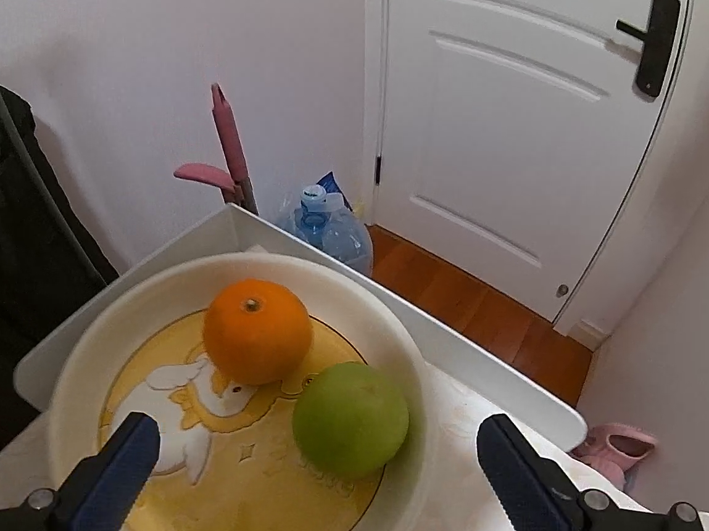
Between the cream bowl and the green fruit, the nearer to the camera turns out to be the green fruit.
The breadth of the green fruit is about 4.9 centimeters.
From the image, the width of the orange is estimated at 5.7 centimeters.
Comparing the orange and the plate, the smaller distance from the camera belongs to the plate.
